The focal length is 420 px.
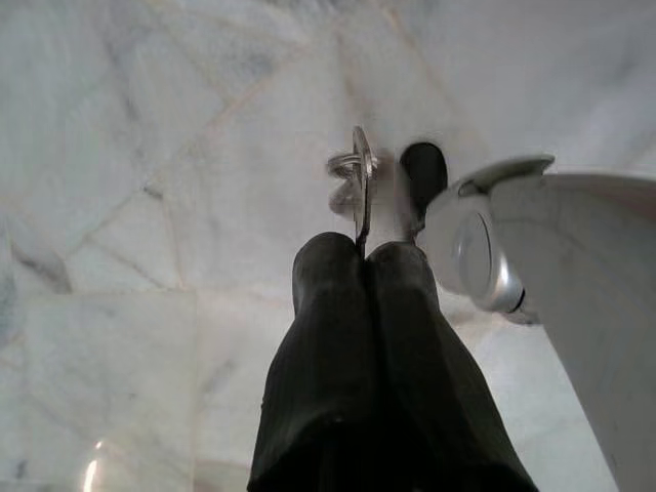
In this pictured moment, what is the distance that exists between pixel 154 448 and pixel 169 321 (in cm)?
26.0

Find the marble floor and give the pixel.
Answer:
(154, 154)

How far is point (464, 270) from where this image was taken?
0.895ft

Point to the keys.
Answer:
(354, 183)

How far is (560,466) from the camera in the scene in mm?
676

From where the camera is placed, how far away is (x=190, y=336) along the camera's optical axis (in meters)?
0.701

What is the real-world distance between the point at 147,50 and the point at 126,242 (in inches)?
11.70

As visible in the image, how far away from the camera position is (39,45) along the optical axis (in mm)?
629

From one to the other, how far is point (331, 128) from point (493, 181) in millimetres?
361

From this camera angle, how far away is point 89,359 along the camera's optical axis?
73.4 centimetres

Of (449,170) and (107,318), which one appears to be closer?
(449,170)

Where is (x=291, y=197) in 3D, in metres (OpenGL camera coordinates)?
(-0.060, 0.070, -0.631)

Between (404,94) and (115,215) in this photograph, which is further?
(115,215)

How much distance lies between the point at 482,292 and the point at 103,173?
61.9 centimetres

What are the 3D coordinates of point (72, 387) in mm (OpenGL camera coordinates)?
(-472, -265, -753)

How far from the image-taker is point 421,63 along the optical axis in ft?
1.892

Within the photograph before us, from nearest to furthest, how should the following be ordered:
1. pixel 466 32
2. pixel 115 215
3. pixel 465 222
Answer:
pixel 465 222
pixel 466 32
pixel 115 215

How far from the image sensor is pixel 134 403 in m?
0.744

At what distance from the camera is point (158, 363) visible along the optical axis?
28.33 inches
